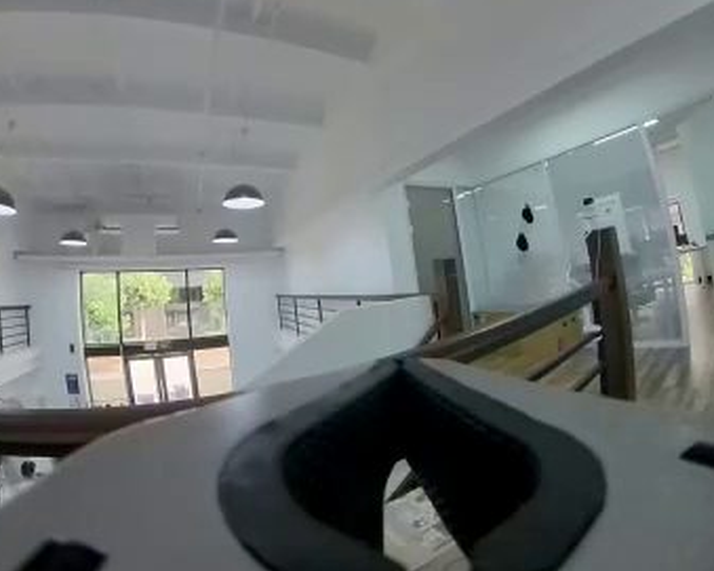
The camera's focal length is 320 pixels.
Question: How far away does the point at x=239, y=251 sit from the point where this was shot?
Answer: It's about 6.69 m away.

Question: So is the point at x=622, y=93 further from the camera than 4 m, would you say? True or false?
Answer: False.

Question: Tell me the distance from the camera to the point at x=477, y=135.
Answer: I'd say 2.19 m.

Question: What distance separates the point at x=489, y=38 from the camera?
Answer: Looks like 1.73 m.

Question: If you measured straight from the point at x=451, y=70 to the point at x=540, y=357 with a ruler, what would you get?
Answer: Looks like 3.32 m.

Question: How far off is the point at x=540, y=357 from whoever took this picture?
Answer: Depth: 3.52 m.

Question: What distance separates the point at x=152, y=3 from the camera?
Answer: About 2.01 m from the camera.

